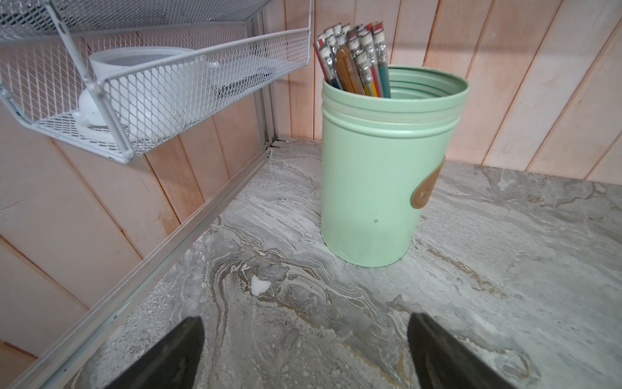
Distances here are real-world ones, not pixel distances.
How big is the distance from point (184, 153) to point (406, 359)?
0.347 m

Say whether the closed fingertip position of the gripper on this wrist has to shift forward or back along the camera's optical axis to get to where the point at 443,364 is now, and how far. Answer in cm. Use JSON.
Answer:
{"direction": "back", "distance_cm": 2.4}

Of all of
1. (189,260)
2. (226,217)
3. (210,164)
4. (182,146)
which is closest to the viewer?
(189,260)

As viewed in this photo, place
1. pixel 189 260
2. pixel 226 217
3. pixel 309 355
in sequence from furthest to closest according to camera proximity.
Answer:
pixel 226 217 > pixel 189 260 > pixel 309 355

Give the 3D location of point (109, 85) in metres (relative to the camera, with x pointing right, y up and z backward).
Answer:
(-0.108, 0.059, -0.121)

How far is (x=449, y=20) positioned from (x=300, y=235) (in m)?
0.360

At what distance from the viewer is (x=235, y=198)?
31.9 cm

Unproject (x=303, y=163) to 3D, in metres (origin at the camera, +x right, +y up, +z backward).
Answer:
(-0.004, 0.058, -0.384)

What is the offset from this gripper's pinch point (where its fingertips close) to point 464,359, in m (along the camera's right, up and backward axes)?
(0.048, 0.005, 0.029)

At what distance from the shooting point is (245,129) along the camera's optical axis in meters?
0.419

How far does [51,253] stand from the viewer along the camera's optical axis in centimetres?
21.3

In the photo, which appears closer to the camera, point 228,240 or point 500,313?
point 500,313

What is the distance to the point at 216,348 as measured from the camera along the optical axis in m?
0.178

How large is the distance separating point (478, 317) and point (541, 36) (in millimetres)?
362

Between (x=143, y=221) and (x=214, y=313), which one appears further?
(x=143, y=221)

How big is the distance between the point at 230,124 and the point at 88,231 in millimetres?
235

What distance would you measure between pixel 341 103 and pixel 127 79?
0.437ft

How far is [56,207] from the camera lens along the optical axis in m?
0.211

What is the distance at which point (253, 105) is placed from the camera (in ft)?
1.376

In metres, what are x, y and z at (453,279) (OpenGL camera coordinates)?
(0.145, -0.074, -0.214)

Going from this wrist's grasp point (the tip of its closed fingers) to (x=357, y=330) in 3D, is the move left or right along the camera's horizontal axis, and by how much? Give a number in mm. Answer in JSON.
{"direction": "right", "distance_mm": 43}

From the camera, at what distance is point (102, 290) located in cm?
26.1

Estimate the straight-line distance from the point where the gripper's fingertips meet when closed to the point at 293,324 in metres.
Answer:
0.108

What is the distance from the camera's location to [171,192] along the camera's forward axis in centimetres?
32.2

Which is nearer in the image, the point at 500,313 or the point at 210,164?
the point at 500,313

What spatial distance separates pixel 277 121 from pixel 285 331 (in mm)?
396

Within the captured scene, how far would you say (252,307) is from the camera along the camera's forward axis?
0.202m
